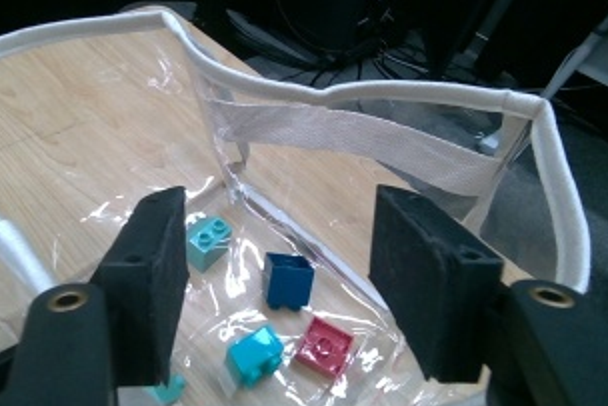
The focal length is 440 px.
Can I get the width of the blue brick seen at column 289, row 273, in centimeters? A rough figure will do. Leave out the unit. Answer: 3
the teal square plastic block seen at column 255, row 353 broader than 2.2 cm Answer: Yes
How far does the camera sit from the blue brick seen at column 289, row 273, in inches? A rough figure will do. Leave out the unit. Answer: 12
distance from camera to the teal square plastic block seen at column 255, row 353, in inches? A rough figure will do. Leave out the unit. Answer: 11
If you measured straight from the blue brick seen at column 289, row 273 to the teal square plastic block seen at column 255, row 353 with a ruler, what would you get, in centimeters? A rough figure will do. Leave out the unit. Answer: 6
